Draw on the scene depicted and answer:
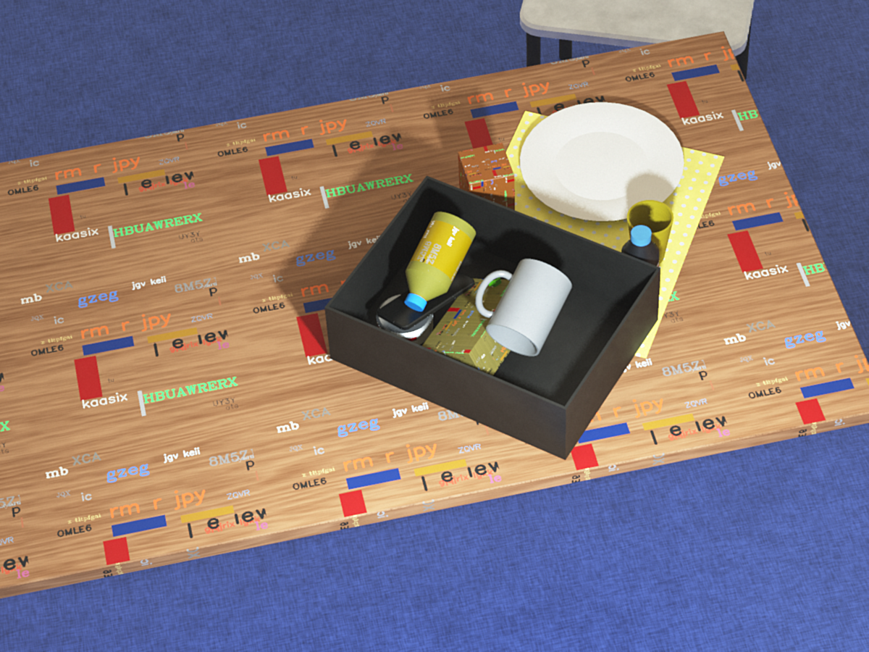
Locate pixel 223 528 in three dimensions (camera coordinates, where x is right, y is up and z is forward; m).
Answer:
(-0.301, -0.289, 3.417)

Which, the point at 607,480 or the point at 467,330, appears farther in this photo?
the point at 607,480

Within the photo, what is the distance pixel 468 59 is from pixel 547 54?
174 mm

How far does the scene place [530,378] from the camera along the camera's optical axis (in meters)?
3.563

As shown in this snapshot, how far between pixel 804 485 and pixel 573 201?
960 mm

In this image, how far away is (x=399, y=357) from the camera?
11.494 feet

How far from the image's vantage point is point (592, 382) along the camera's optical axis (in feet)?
11.300

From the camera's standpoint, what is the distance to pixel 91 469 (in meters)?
3.492

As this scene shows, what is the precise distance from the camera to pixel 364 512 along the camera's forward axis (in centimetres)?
342.5

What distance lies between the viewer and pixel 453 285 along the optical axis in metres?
3.597

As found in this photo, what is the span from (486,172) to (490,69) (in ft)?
5.118

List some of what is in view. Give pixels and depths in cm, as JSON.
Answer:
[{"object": "bottle", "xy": [437, 258], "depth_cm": 353.5}, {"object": "plate", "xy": [600, 160], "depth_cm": 384.1}]

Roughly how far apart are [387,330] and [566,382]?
280 mm

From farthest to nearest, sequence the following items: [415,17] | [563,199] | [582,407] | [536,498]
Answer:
[415,17], [536,498], [563,199], [582,407]

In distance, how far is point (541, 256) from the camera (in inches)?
144.13

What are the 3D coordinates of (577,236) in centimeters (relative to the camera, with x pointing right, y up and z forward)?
(21.4, 13.4, 358.3)

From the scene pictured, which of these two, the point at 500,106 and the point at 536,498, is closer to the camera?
the point at 500,106

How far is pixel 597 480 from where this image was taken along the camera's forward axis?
14.700ft
